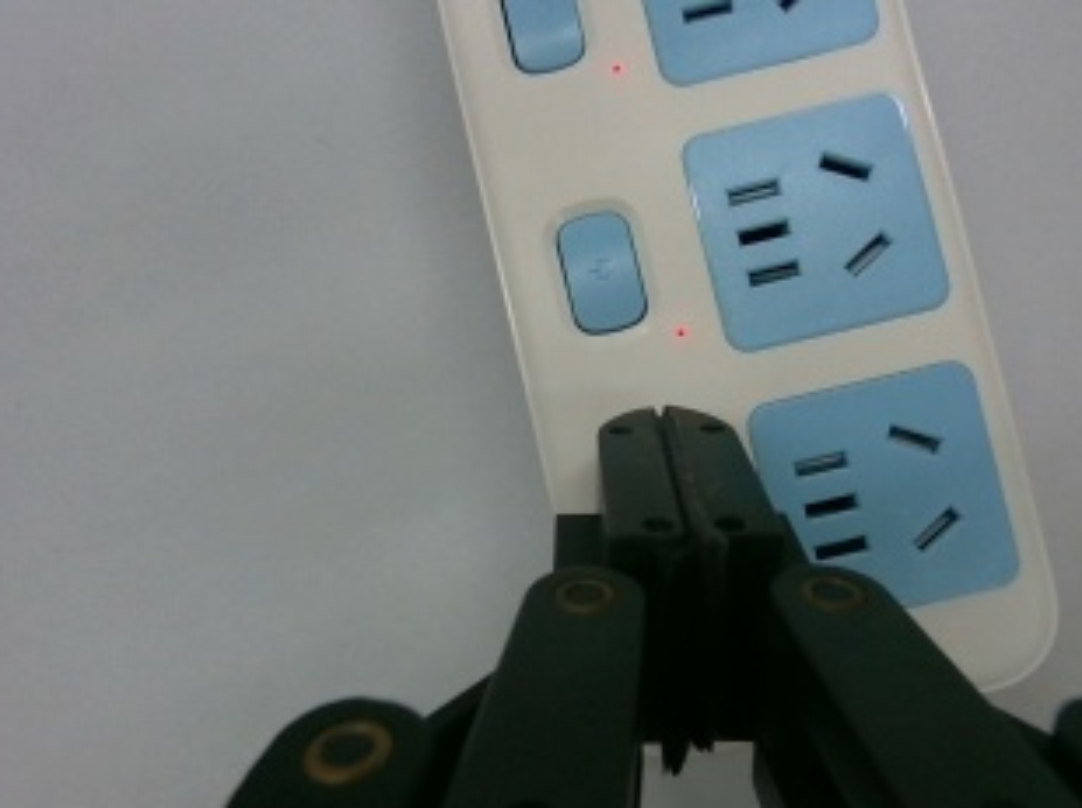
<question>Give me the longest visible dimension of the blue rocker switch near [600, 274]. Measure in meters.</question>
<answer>0.018 m</answer>
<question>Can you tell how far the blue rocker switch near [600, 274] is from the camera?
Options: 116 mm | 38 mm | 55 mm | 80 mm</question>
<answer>116 mm</answer>
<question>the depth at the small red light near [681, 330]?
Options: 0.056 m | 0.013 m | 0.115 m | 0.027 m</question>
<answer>0.115 m</answer>
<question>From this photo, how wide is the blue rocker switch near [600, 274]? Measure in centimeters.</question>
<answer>1.2 cm</answer>
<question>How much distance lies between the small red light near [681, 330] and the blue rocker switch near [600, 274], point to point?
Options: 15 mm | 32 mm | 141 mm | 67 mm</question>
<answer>15 mm</answer>
